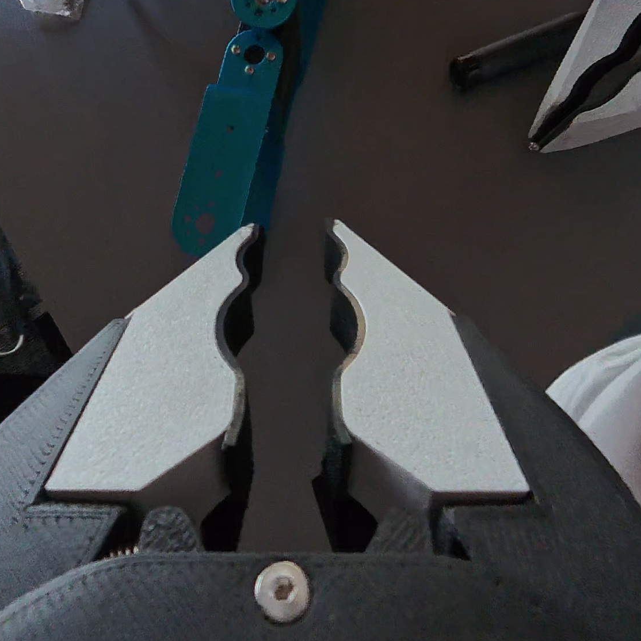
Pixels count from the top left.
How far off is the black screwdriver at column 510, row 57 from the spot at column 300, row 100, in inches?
4.1 inches
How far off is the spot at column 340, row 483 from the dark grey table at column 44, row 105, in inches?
9.9 inches
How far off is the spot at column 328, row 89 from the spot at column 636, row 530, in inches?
8.8 inches
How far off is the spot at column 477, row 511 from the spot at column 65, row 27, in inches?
11.8 inches
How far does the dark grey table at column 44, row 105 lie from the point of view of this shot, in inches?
8.9 inches
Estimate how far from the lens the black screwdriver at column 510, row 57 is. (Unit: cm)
21.9 centimeters
